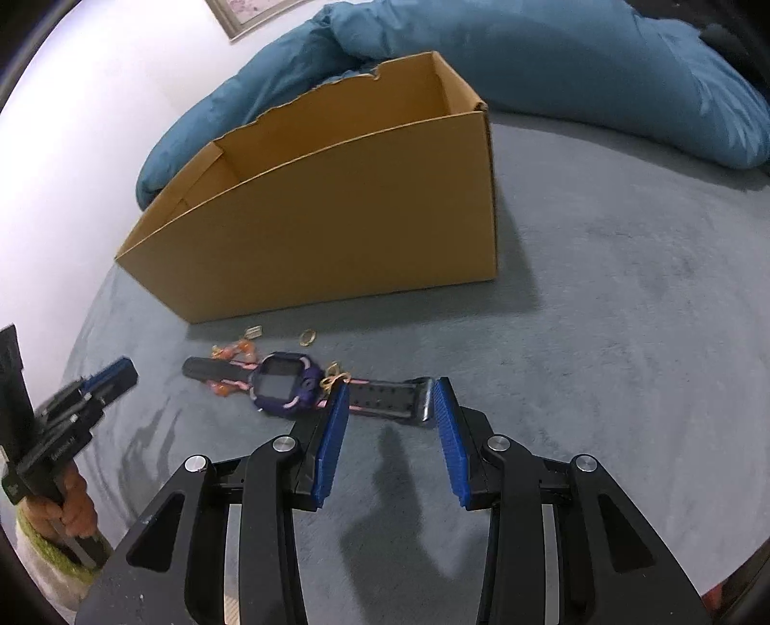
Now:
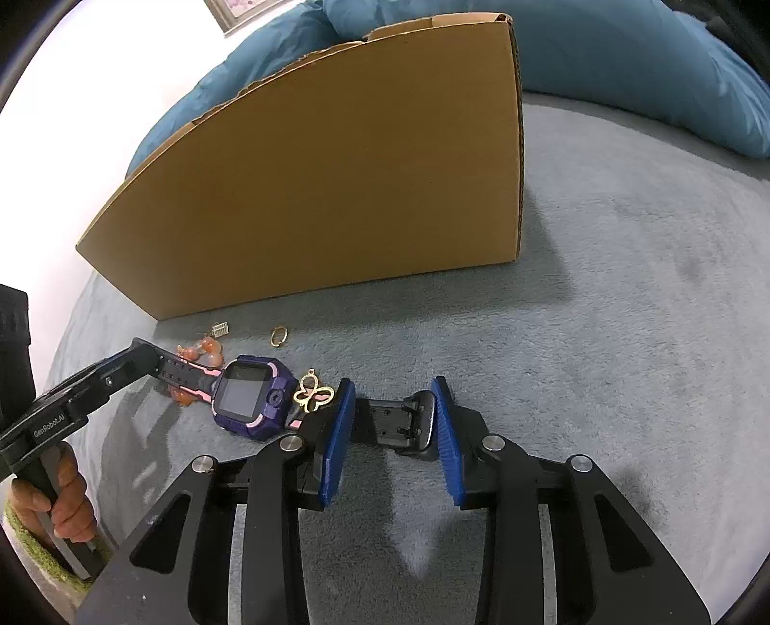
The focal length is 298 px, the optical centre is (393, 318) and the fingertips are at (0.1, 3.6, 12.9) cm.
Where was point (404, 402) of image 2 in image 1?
[406, 384]
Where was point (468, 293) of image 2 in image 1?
[458, 304]
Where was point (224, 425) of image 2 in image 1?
[263, 407]
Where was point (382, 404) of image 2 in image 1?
[389, 384]
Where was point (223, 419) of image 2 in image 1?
[262, 402]
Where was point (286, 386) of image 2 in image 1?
[317, 375]
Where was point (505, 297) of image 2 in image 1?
[486, 307]
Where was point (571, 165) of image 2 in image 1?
[552, 191]
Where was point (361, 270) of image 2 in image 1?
[374, 284]
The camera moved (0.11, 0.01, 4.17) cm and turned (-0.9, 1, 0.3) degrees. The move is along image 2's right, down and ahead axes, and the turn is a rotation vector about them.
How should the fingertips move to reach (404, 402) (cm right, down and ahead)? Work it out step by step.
In image 1: (406, 384)
Lens distortion: small
Corrected for the turn = (406, 384) rotated by (0.9, -1, -0.3) degrees = (401, 379)
Disparity in y = 379 - 402 = -23 px
Pixels from centre = 379 - 318 = 61 px
Depth = (focal length * move down - pixels from centre * move ahead) / disparity = (298 * 0.01 - 61 * 4.17) / (-23) = (2.98 - 254.37) / (-23) = -251.39 / (-23) = 10.9 cm
Right of the camera = (x - centre x) * depth / focal length = (404 - 393) * 10.9 / 298 = 0.4 cm
Down from the camera = (y - centre y) * depth / focal length = (402 - 318) * 10.9 / 298 = 3.1 cm
From the fingertips = (right, down, depth) - fingertips = (0.4, 3.1, 10.9) - (0.1, 3.6, 12.9) = (0.3, -0.5, -2.0) cm
Is that point where the fingertips would close? yes
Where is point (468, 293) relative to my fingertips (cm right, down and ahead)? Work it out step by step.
In image 1: (458, 304)
Lens distortion: small
Corrected for the turn = (458, 304) rotated by (0.9, -1, -0.3) degrees = (453, 299)
Disparity in x = 453 - 468 = -15 px
Pixels from centre = 453 - 393 = 60 px
Depth = (focal length * move right - pixels from centre * move ahead) / disparity = (298 * 0.11 - 60 * 4.17) / (-15) = (32.78 - 250.2) / (-15) = -217.42 / (-15) = 14.5 cm
Right of the camera = (x - centre x) * depth / focal length = (468 - 393) * 14.5 / 298 = 3.6 cm
Down from the camera = (y - centre y) * depth / focal length = (293 - 318) * 14.5 / 298 = -1.2 cm
From the fingertips = (right, down, depth) - fingertips = (3.6, -1.2, 14.5) - (0.1, 3.6, 12.9) = (3.5, -4.8, 1.6) cm
Is that point where the fingertips would close? no
